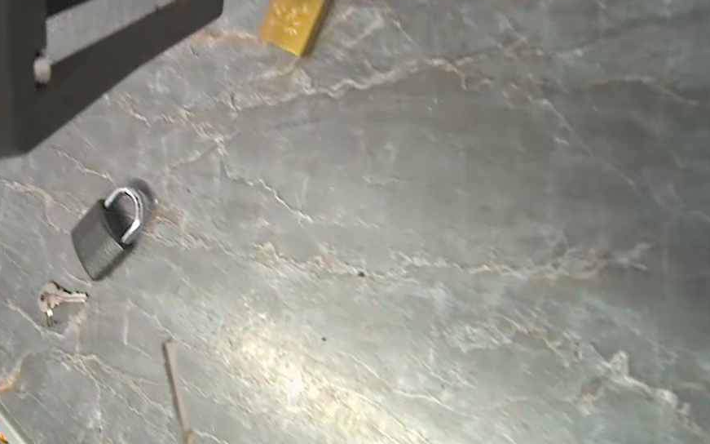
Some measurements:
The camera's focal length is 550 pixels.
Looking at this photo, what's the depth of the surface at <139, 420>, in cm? approximately 26.8 cm
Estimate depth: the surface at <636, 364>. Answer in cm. approximately 19.8 cm
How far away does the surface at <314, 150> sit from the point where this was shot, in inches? approximately 9.3 in
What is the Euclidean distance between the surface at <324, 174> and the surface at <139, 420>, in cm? approximately 15.4 cm
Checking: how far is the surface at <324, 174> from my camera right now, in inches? approximately 9.2 in
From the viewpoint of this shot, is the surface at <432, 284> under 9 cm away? no
